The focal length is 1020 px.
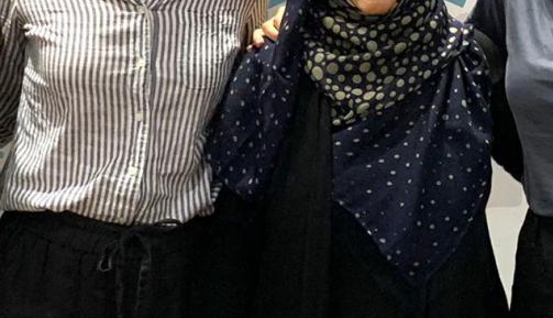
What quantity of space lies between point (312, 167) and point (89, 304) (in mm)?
454

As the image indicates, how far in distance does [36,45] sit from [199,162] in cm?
37

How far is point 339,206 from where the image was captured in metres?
1.76

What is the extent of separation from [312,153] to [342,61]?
168 millimetres

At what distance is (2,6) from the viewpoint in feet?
6.39

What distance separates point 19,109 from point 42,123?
0.17 meters

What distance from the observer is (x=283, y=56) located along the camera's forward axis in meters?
1.78

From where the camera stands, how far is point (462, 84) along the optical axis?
5.84 ft

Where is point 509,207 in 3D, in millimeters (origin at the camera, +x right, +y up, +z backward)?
(620, -127, -2728)

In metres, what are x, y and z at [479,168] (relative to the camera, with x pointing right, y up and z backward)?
(0.35, -0.02, -1.77)

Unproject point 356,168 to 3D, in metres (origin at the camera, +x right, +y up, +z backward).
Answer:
(0.14, -0.02, -1.76)

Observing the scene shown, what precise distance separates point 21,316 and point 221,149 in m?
0.46

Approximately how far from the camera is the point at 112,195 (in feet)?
5.92

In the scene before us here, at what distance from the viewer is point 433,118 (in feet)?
5.73

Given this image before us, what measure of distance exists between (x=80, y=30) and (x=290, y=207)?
50cm

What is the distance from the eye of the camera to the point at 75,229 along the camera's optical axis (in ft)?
5.97

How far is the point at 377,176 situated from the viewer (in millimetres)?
1749

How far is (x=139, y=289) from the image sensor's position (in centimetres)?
180
